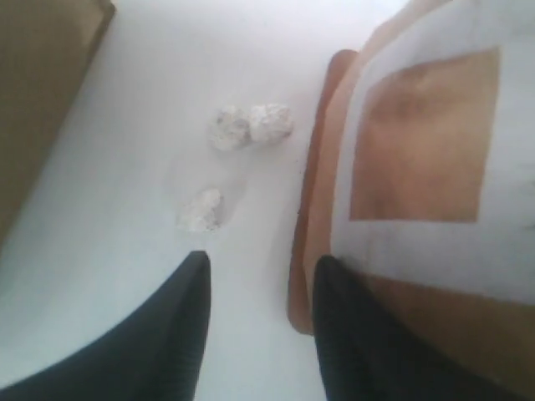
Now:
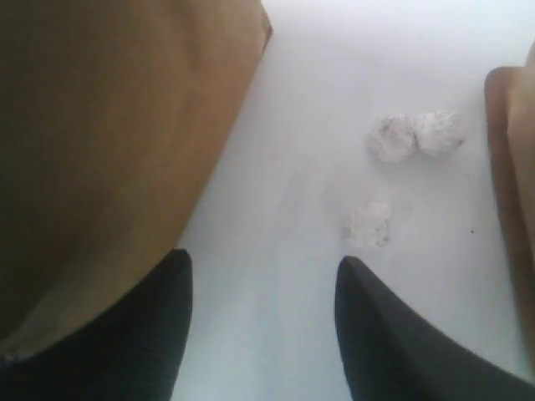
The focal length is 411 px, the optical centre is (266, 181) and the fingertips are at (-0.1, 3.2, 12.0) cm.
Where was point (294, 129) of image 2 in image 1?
[136, 116]
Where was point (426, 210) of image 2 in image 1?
[254, 195]
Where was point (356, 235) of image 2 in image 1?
[186, 222]
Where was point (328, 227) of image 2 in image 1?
[164, 215]
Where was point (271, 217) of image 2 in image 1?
[110, 207]
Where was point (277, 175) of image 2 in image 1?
[117, 164]
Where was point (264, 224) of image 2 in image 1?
[103, 215]
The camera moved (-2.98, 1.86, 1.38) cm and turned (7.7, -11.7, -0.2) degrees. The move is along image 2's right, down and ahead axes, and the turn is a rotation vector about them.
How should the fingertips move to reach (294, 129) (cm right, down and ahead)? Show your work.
Same point in image 1: (136, 116)
Lens distortion: small
With the camera's turn undone = (136, 116) rotated by (-7.7, 11.7, 0.2) degrees = (225, 173)
Disparity in x = 225 - 294 = -69 px
Pixels from centre = 225 - 266 = -41 px
Depth = (focal length * move right - pixels from centre * move ahead) / disparity = (411 * (-2.98) - (-41) * 1.38) / (-69) = (-1224.78 - (-56.58)) / (-69) = -1168.2 / (-69) = 16.9 cm
Right of the camera = (x - centre x) * depth / focal length = (294 - 266) * 16.9 / 411 = 1.2 cm
Down from the camera = (y - centre y) * depth / focal length = (129 - 181) * 16.9 / 411 = -2.1 cm
From the fingertips = (right, down, depth) - fingertips = (1.2, -2.1, 16.9) - (-0.1, 3.2, 12.0) = (1.3, -5.3, 4.9) cm
Would the fingertips close on that exact spot? no
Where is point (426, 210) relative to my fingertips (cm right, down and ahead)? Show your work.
Same point in image 1: (254, 195)
Lens distortion: small
With the camera's turn undone = (254, 195) rotated by (-7.7, 11.7, 0.2) degrees = (339, 252)
Disparity in x = 339 - 426 = -87 px
Pixels from centre = 339 - 266 = 73 px
Depth = (focal length * move right - pixels from centre * move ahead) / disparity = (411 * (-2.98) - 73 * 1.38) / (-87) = (-1224.78 - 100.74) / (-87) = -1325.52 / (-87) = 15.2 cm
Right of the camera = (x - centre x) * depth / focal length = (426 - 266) * 15.2 / 411 = 5.9 cm
Down from the camera = (y - centre y) * depth / focal length = (210 - 181) * 15.2 / 411 = 1.1 cm
From the fingertips = (right, down, depth) - fingertips = (5.9, 1.1, 15.2) - (-0.1, 3.2, 12.0) = (6.0, -2.1, 3.2) cm
Would the fingertips close on that exact spot? no
